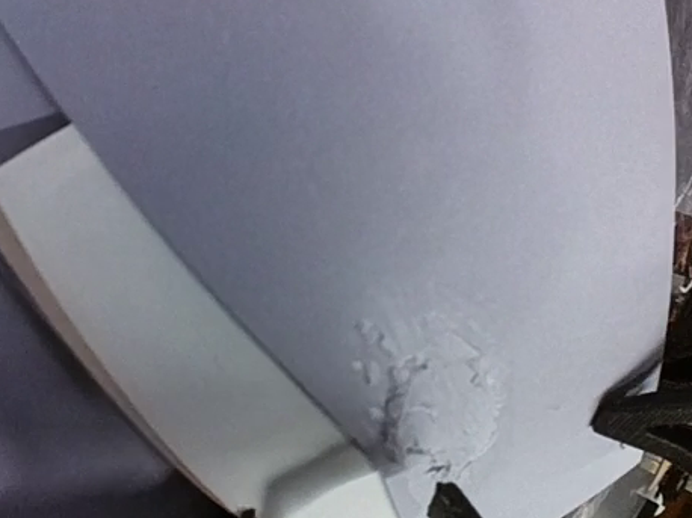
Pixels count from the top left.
Prompt: Roughly how far is the surface at (239, 65) from the surface at (109, 363) in the actual scene, in mm? No need to be exact.
Response: approximately 45mm

Prompt: Roughly how far is the surface at (2, 458) from the surface at (180, 73) in the actual scene, in mm? No need to be exact.
Response: approximately 61mm

Prompt: Roughly how far is the surface at (38, 452) from the surface at (318, 33) in the actual scene, in mm? No need to be exact.
Response: approximately 74mm

